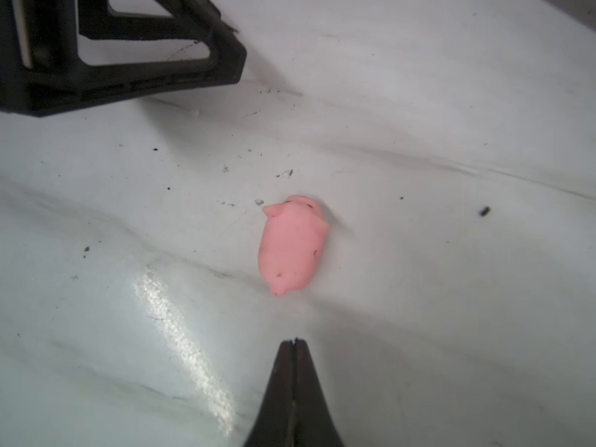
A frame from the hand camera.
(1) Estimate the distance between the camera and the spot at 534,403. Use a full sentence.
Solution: The spot at 534,403 appears at a camera distance of 0.123 meters.
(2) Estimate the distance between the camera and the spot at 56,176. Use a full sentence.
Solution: The spot at 56,176 appears at a camera distance of 0.152 meters.
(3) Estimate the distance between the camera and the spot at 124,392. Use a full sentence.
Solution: The spot at 124,392 appears at a camera distance of 0.125 meters.
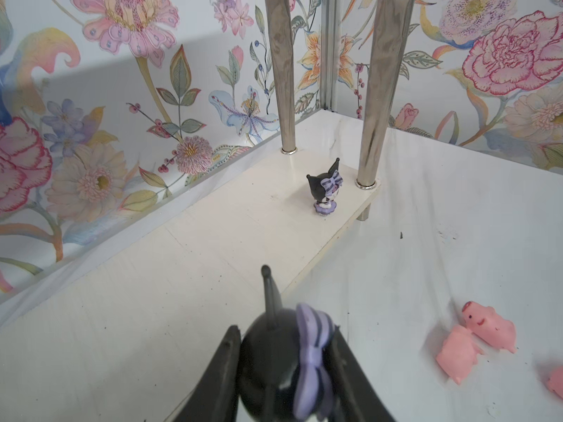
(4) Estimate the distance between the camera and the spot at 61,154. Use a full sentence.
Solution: The spot at 61,154 appears at a camera distance of 0.377 meters.
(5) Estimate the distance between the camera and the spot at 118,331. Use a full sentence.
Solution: The spot at 118,331 appears at a camera distance of 0.240 meters.
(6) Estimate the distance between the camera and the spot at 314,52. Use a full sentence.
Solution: The spot at 314,52 appears at a camera distance of 0.671 meters.
